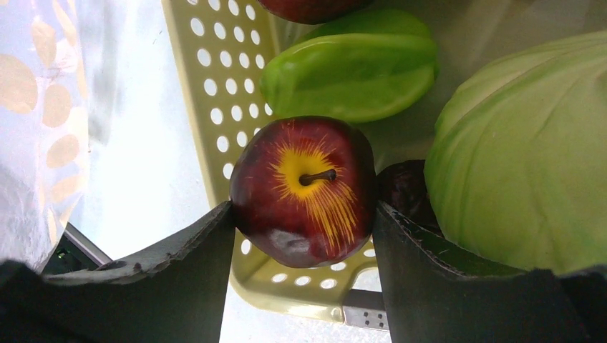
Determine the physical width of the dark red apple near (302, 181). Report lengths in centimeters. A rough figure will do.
6cm
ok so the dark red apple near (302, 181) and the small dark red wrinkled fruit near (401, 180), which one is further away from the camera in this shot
The small dark red wrinkled fruit
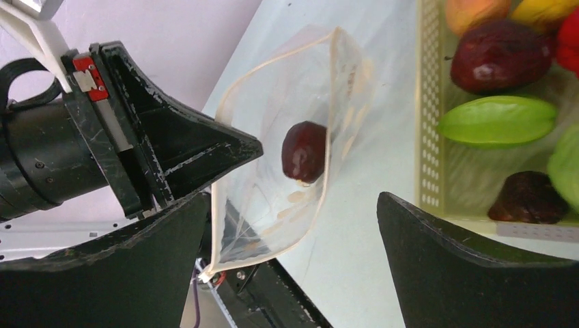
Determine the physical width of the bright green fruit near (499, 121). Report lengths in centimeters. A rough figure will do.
5cm
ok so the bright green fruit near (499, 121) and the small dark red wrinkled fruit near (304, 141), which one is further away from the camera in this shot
The small dark red wrinkled fruit
